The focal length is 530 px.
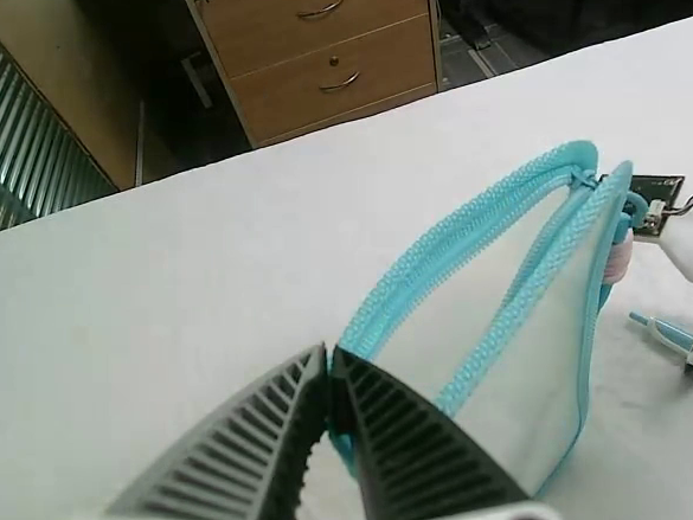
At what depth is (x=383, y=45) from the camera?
5.276ft

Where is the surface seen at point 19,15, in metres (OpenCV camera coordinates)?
(-0.822, -0.614, 1.352)

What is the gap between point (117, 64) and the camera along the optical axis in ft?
6.686

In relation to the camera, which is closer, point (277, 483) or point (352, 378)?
point (277, 483)

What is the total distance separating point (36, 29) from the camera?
1.418 m

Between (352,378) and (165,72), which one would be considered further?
(165,72)

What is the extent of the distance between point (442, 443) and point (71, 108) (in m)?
1.651

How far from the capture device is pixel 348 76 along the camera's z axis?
1661 millimetres

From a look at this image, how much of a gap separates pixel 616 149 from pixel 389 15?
47.38 inches

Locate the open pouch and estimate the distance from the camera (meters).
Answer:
(512,322), 0.157 meters

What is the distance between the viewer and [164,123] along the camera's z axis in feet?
7.890

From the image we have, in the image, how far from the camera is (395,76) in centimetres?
169.8

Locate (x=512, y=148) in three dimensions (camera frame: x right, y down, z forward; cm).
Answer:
(17.2, -11.5, 54.9)

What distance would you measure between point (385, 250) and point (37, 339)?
1.175 feet

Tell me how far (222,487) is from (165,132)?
2489 mm

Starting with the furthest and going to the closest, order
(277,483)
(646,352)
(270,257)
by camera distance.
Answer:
(270,257)
(646,352)
(277,483)

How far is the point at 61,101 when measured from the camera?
143.1 cm

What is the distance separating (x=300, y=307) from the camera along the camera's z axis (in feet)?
1.597
